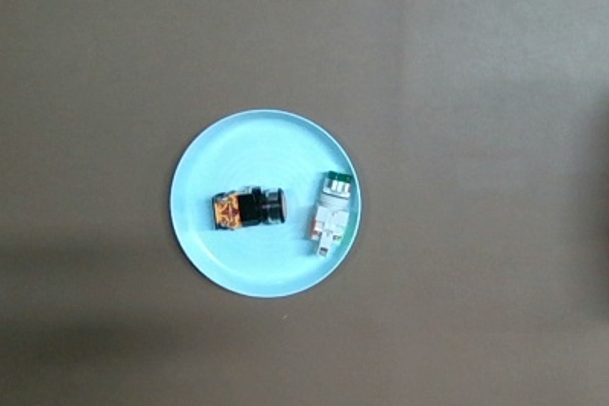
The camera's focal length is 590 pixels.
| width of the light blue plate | 0.183 meters. |
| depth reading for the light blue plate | 0.581 meters. |
